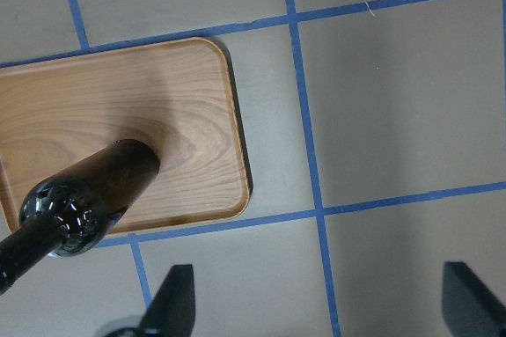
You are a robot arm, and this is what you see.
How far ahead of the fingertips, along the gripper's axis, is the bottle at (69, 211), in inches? 6.2
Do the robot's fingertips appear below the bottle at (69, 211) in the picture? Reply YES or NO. YES.
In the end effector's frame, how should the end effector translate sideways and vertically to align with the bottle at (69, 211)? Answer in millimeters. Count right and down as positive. -181, 26
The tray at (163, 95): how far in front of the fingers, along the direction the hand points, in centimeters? 32.8
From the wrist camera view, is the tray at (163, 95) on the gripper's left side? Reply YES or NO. YES.
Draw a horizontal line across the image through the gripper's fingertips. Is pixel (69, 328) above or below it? Below.
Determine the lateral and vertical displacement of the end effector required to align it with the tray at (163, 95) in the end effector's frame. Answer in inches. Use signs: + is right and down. -6.1, -2.4
